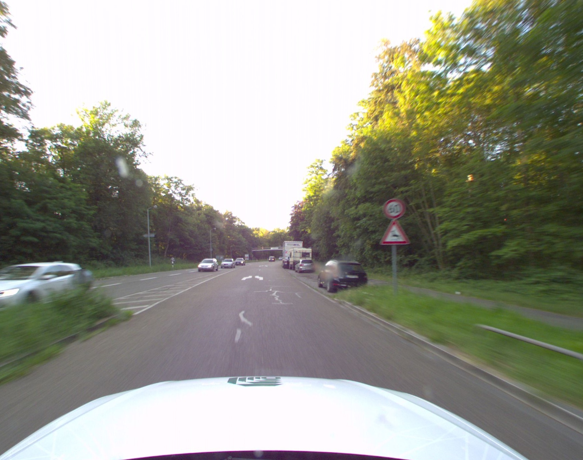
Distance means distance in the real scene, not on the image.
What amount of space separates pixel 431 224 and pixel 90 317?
19.9 metres

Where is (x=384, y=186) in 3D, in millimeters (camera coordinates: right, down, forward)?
(5578, -2627, 21420)

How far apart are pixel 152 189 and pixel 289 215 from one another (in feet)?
90.9

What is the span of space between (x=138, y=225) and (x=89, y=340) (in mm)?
37772

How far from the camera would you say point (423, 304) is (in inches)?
323

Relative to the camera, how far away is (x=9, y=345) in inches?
164

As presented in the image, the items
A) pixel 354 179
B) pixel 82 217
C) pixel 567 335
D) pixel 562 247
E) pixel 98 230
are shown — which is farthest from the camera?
pixel 98 230

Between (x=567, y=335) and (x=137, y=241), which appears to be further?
(x=137, y=241)

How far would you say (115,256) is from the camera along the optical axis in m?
37.8

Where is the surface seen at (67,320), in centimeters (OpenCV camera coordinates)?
(-461, 182, 602)

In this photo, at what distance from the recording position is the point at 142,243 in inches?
1967

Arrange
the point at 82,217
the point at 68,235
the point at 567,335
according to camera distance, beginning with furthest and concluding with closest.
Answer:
the point at 82,217 > the point at 68,235 > the point at 567,335

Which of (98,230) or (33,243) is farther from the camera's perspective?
(98,230)

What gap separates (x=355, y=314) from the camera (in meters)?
8.65

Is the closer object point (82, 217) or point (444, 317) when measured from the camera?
point (444, 317)

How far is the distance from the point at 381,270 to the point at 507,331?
20090 millimetres

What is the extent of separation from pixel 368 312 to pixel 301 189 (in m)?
57.9

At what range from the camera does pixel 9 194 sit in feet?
77.9

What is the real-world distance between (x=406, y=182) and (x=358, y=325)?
16.8 meters

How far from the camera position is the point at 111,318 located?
7.15m

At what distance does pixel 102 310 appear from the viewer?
6972 millimetres

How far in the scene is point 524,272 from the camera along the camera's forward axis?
576 inches

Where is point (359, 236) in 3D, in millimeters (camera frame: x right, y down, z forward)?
(5942, 696, 30610)
